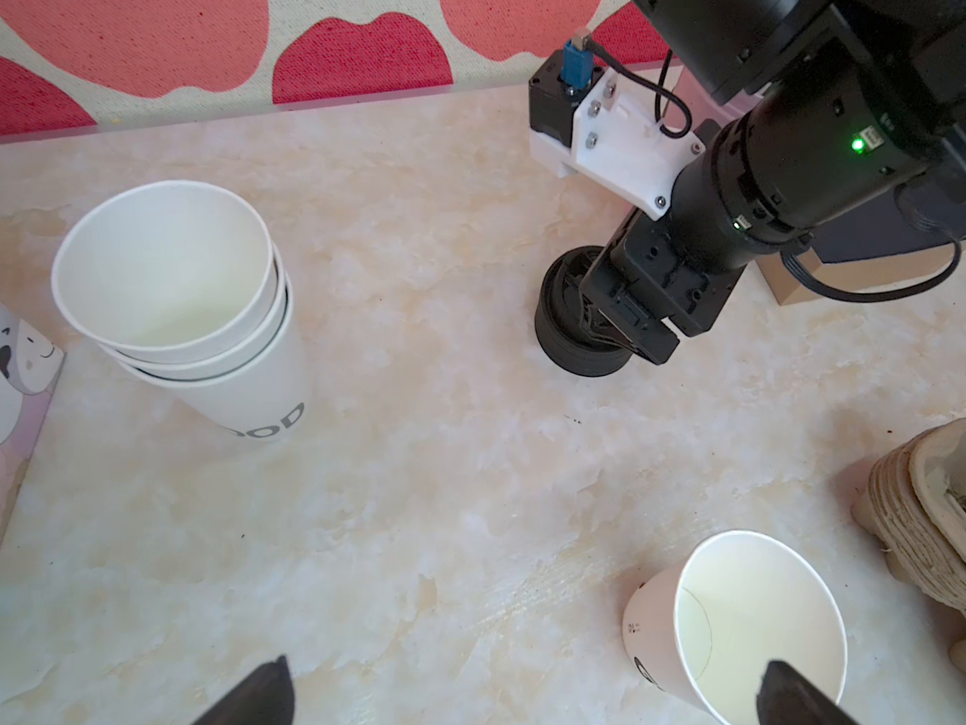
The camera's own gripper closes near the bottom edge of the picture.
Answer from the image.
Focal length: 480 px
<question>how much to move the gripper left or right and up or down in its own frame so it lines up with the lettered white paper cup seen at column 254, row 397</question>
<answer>5.8 inches to the left and 1.1 inches down</answer>
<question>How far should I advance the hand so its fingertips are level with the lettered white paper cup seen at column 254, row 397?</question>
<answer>~7.3 inches</answer>
